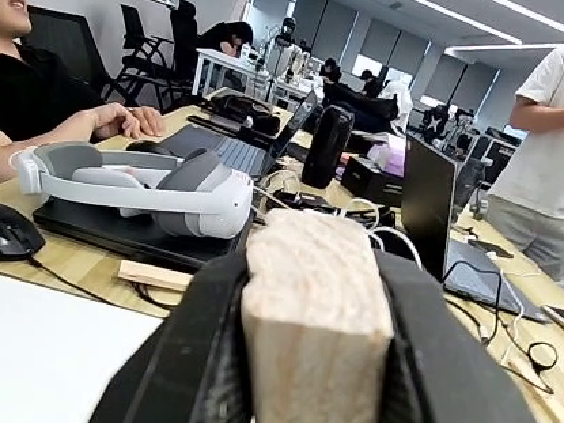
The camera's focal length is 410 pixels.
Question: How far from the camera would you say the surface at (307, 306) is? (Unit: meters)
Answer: about 0.065 m

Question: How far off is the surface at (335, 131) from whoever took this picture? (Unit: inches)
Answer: about 41.8 in

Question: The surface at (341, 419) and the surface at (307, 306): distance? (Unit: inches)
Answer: about 0.9 in

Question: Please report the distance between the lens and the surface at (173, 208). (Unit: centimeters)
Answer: about 54.6 cm

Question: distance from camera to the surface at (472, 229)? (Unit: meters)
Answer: about 1.321 m

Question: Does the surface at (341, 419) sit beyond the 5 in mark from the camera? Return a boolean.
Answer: false

